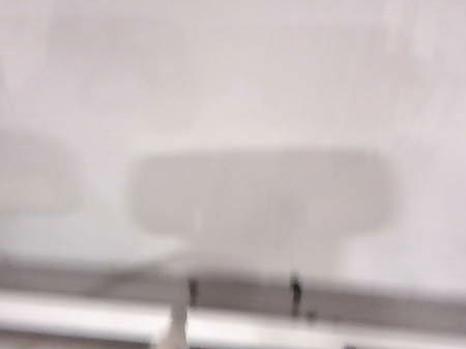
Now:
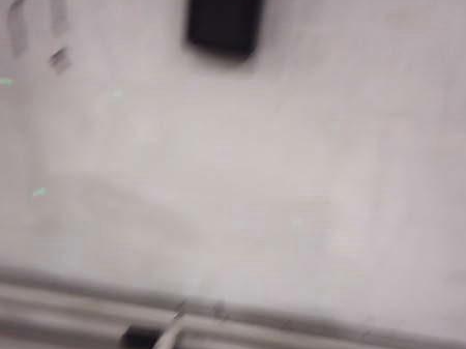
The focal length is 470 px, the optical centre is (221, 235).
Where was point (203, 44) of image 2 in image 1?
out of view
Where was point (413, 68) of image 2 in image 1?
out of view
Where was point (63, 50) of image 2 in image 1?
out of view
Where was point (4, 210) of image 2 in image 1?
out of view
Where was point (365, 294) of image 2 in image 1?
out of view
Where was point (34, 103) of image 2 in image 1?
out of view
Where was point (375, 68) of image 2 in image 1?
out of view
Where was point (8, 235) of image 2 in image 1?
out of view
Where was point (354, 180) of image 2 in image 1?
out of view
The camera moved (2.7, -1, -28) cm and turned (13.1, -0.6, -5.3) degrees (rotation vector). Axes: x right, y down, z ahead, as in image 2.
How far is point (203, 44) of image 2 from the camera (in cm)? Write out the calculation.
Match in image 1: out of view, so can't triangulate
Depth by eye ~ 33.0 cm
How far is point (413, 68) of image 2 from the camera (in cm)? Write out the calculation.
Match in image 1: out of view, so can't triangulate
Depth by eye ~ 33.1 cm
